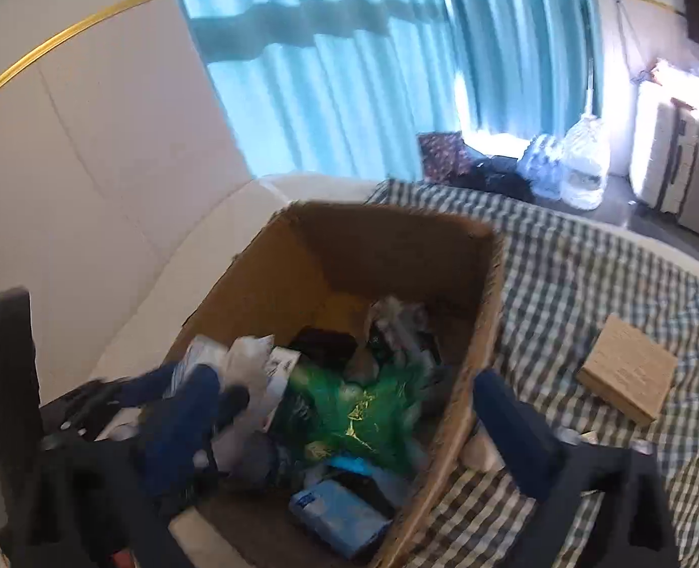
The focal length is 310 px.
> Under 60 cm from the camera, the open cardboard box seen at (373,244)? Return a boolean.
true
